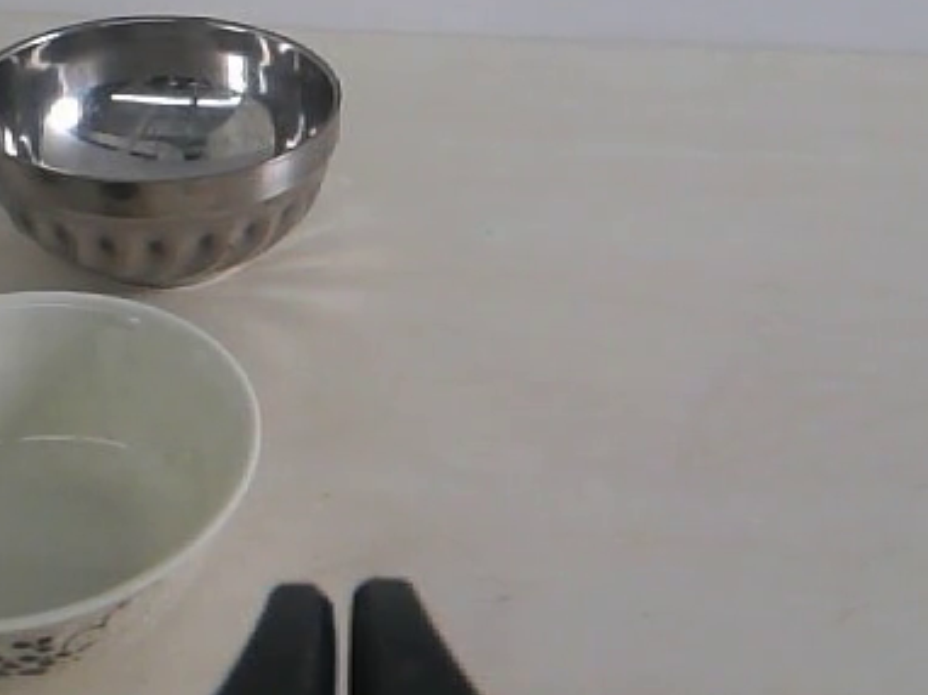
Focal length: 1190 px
**Question:** In the frame, is the white bowl at pixel column 3, row 472 to the right or to the left of the dimpled steel bowl at pixel column 154, row 142?
[1] right
[2] left
**Answer:** [2] left

**Question:** In the camera image, is the white bowl at pixel column 3, row 472 up or down from the dimpled steel bowl at pixel column 154, row 142?
[1] up
[2] down
**Answer:** [2] down

